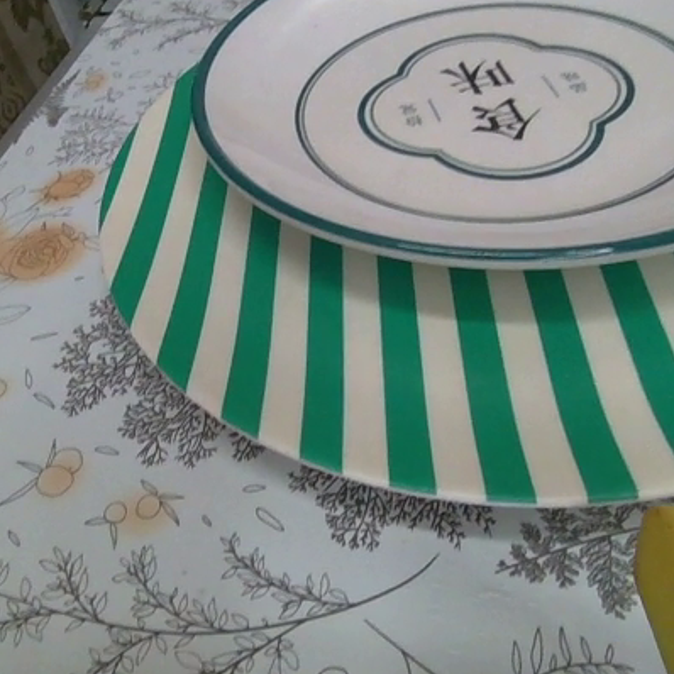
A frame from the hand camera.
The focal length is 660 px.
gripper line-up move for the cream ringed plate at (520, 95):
right by 7.6 cm, up by 3.8 cm
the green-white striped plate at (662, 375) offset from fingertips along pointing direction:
5.9 cm
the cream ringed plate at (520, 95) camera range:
22.1 cm
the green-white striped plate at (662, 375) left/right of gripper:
right
